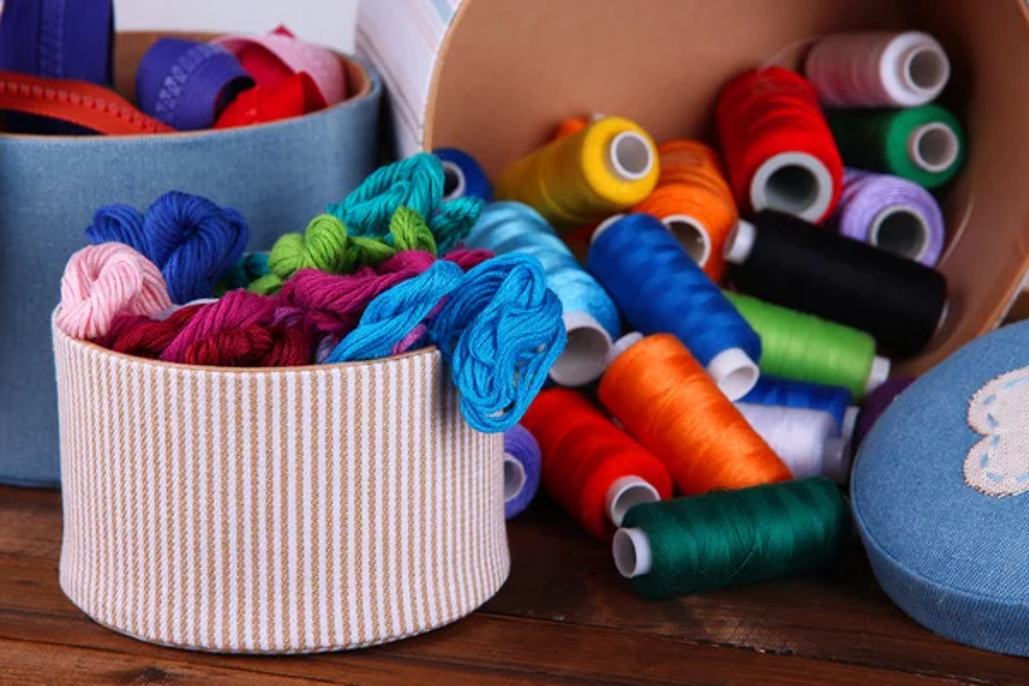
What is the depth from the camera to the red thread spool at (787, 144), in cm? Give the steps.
Edge pixels: (779, 66), (779, 211)
True size parallel to the image plane ~ 4.3 cm
Size in pixels = 211 - 66 = 145 px
Focal length ~ 2650 px
Distance from the camera = focal length * true size / size in pixels = 2650 * 4.3 / 145 = 78.6 cm
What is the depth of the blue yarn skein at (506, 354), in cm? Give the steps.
Edge pixels: (467, 271), (524, 414)
True size parallel to the image plane ~ 3.5 cm
Size in pixels = sqrt((524 - 467)**2 + (414 - 271)**2) = 154 px
Distance from the camera = focal length * true size / size in pixels = 2650 * 3.5 / 154 = 60.2 cm
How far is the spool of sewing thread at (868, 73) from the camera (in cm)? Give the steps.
Edge pixels: (804, 72), (950, 68)
True size parallel to the image plane ~ 4.4 cm
Size in pixels = sqrt((950 - 804)**2 + (72 - 68)**2) = 146 px
Distance from the camera = focal length * true size / size in pixels = 2650 * 4.4 / 146 = 79.9 cm
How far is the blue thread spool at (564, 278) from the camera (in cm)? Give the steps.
Edge pixels: (489, 203), (597, 378)
True size parallel to the image plane ~ 5.6 cm
Size in pixels = sqrt((597 - 489)**2 + (378 - 203)**2) = 206 px
Distance from the camera = focal length * true size / size in pixels = 2650 * 5.6 / 206 = 72.0 cm
